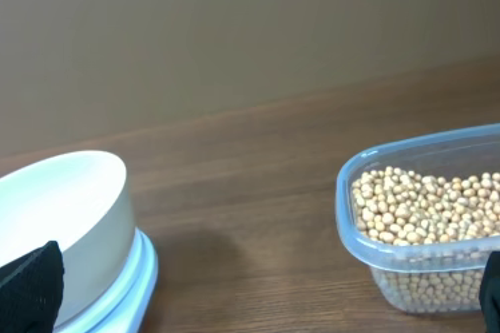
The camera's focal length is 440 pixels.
> Approach-axis distance from fingertips to the white bowl at x=59, y=201, please.
1: 0.47m
2: 0.25m
2
> Compute the lateral displacement of the white bowl at x=59, y=201 from the center of the fingertips.
1: left: 0.20m
2: right: 0.20m
1
